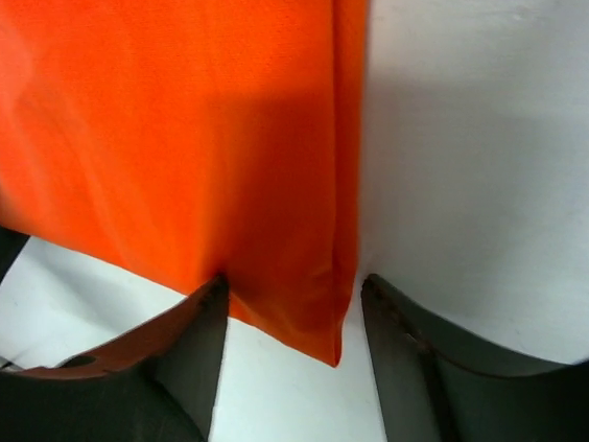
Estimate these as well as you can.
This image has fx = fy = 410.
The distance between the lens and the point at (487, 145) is 10.3 cm.
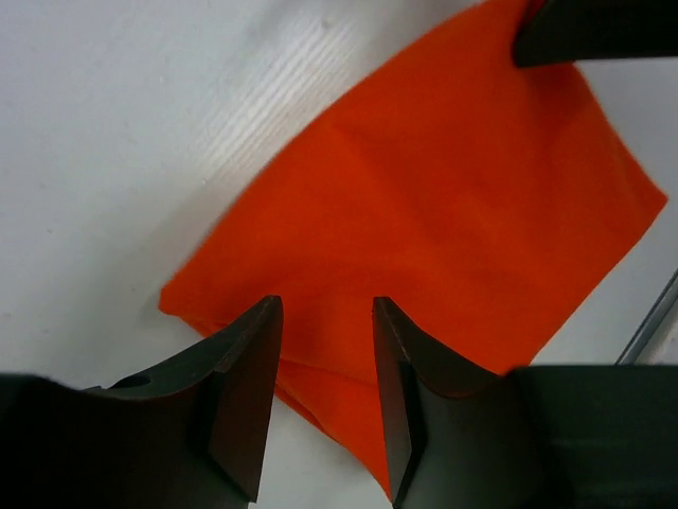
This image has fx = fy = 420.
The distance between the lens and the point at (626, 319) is 32.9 cm.
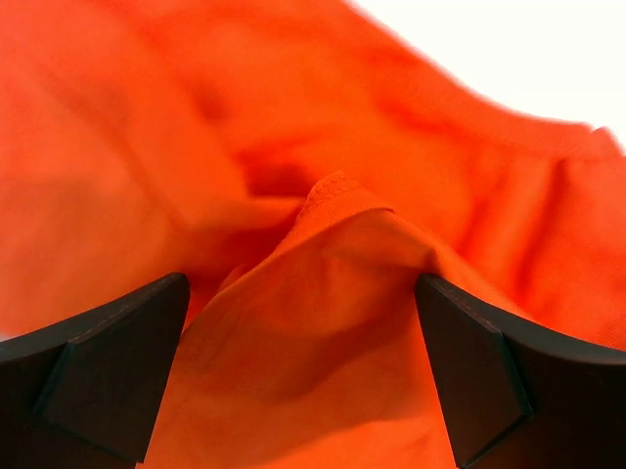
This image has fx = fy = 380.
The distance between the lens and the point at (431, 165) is 17.1 cm.
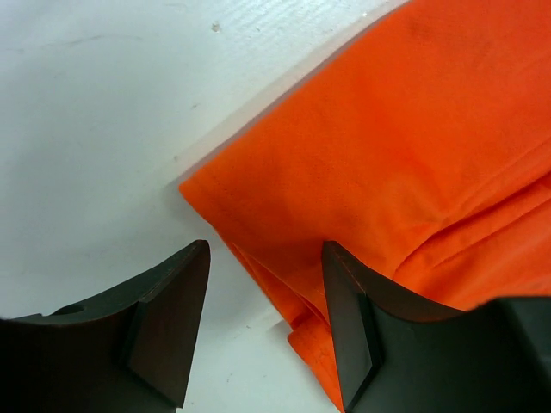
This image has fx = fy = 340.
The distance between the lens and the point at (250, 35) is 13.0 cm.
